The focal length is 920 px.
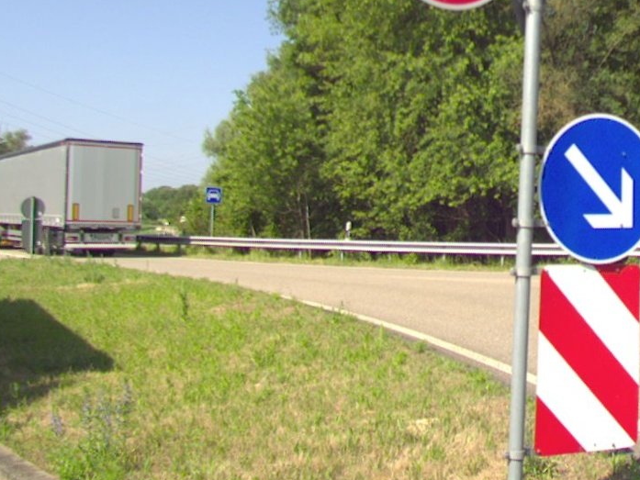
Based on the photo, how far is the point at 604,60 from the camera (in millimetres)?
35642

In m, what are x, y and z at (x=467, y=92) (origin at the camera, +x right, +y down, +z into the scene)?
(5.05, -4.91, 30.75)

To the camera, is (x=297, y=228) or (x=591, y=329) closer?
(x=591, y=329)

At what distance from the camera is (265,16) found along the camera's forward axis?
6126cm

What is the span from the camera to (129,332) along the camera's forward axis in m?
10.9

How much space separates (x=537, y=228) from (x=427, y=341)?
25254 mm

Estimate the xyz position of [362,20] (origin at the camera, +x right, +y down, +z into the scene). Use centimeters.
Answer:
(165, -804, 3459)

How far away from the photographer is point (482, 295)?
1577cm

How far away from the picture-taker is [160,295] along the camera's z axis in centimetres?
1481

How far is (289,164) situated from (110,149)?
8724 mm

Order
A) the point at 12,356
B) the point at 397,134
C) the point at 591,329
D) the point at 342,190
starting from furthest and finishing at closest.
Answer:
the point at 342,190 → the point at 397,134 → the point at 591,329 → the point at 12,356

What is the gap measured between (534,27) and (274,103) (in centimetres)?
1214

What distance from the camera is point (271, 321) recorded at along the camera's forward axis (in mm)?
10896

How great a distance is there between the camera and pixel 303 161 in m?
40.4

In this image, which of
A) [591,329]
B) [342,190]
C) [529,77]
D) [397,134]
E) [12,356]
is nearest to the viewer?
[12,356]

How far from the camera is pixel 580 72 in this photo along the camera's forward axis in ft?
111

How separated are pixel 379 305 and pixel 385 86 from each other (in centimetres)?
2092

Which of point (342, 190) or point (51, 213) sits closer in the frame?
point (51, 213)

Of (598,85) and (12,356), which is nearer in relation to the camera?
(12,356)

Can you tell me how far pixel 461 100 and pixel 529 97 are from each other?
8.44 feet

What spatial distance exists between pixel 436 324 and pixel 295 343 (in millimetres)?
2799

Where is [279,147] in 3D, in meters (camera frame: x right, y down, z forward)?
(-1.61, -3.89, 40.09)

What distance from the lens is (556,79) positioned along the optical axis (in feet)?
96.7
